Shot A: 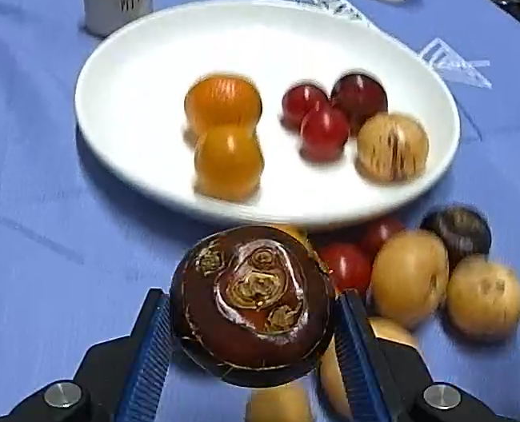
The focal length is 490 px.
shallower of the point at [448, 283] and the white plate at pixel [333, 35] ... point at [448, 283]
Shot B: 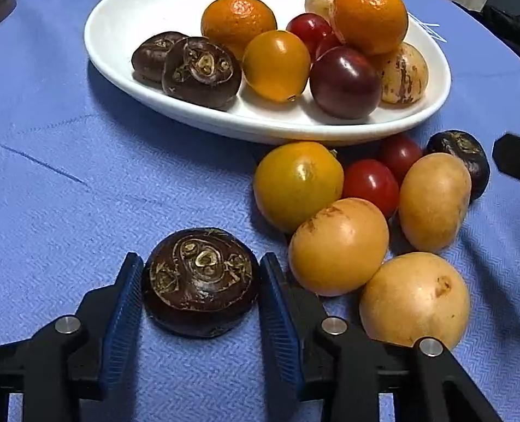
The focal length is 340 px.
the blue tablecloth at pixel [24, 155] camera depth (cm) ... 15
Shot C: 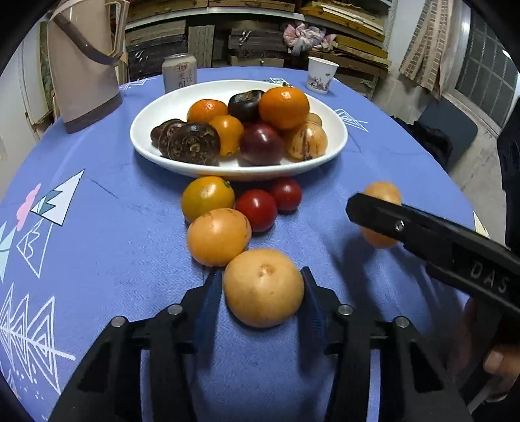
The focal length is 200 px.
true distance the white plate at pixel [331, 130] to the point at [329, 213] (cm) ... 12
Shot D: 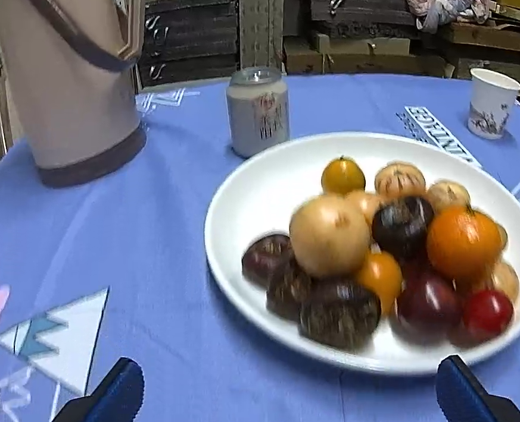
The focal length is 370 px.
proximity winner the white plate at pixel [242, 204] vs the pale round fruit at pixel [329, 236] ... pale round fruit
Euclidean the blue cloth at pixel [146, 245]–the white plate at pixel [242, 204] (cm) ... 9
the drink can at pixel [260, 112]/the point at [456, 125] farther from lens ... point at [456, 125]
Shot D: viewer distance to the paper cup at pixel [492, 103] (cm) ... 39
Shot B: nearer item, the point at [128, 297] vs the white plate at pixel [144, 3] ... point at [128, 297]
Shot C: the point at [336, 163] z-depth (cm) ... 21
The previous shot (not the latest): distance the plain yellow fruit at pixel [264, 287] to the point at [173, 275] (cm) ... 7
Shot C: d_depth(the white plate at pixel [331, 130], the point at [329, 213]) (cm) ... 5
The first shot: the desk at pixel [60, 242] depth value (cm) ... 25
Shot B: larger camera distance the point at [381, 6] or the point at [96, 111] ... point at [96, 111]
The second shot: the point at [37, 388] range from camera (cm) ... 5
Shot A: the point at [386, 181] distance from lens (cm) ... 29
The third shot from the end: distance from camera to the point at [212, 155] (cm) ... 17
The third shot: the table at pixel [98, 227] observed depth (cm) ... 13
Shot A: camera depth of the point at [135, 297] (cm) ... 24
